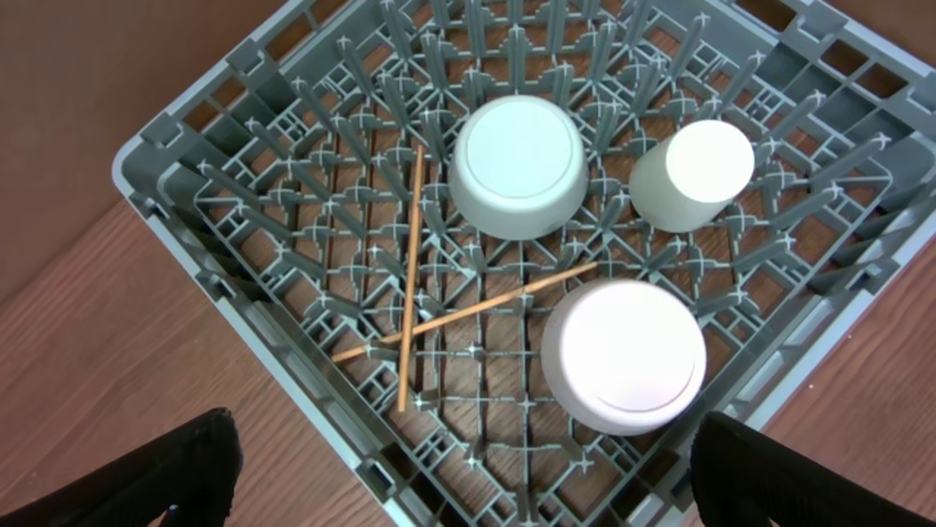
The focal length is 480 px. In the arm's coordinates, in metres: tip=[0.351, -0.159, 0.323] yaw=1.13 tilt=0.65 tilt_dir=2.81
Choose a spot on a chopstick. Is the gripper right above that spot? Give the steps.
Chopstick: pixel (541, 284)
Where the gripper would land: (496, 383)
Offset right in the image ≈ 0.038 m
Offset up in the image ≈ 0.079 m
Image right, in the arm's axes = (cos(yaw), sin(yaw)) = (cos(1.13), sin(1.13)) = (0.427, 0.904)
Image up, in the arm's axes = (-sin(yaw), cos(yaw)) = (-0.904, 0.427)
Move = offset right × image right + offset up × image up = 0.038 × (0.427, 0.904) + 0.079 × (-0.904, 0.427) = (-0.055, 0.068) m
Goal = tip + move = (0.351, -0.159) + (-0.055, 0.068) = (0.296, -0.091) m
Distance to move = √((-0.055)² + 0.068²) = 0.087 m
Lined up (within 0.02 m)? 0.087 ≥ 0.02, so no
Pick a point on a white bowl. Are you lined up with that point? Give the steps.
White bowl: pixel (518, 177)
Where the gripper would land: (496, 383)
Offset right in the image ≈ 0.020 m
Offset up in the image ≈ 0.153 m
Image right, in the arm's axes = (cos(yaw), sin(yaw)) = (cos(1.13), sin(1.13)) = (0.427, 0.904)
Image up, in the arm's axes = (-sin(yaw), cos(yaw)) = (-0.904, 0.427)
Move = offset right × image right + offset up × image up = 0.020 × (0.427, 0.904) + 0.153 × (-0.904, 0.427) = (-0.130, 0.083) m
Goal = tip + move = (0.351, -0.159) + (-0.130, 0.083) = (0.221, -0.076) m
Distance to move = √((-0.130)² + 0.083²) = 0.154 m
Lined up (within 0.02 m)? 0.154 ≥ 0.02, so no
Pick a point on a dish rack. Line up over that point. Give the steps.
Dish rack: pixel (261, 174)
Where the gripper would land: (496, 383)
Offset right in the image ≈ -0.230 m
Offset up in the image ≈ 0.198 m
Image right, in the arm's axes = (cos(yaw), sin(yaw)) = (cos(1.13), sin(1.13)) = (0.427, 0.904)
Image up, in the arm's axes = (-sin(yaw), cos(yaw)) = (-0.904, 0.427)
Move = offset right × image right + offset up × image up = -0.230 × (0.427, 0.904) + 0.198 × (-0.904, 0.427) = (-0.277, -0.123) m
Goal = tip + move = (0.351, -0.159) + (-0.277, -0.123) = (0.074, -0.282) m
Distance to move = √((-0.277)² + (-0.123)²) = 0.303 m
Already lined up (within 0.02 m)? 0.303 ≥ 0.02, so no
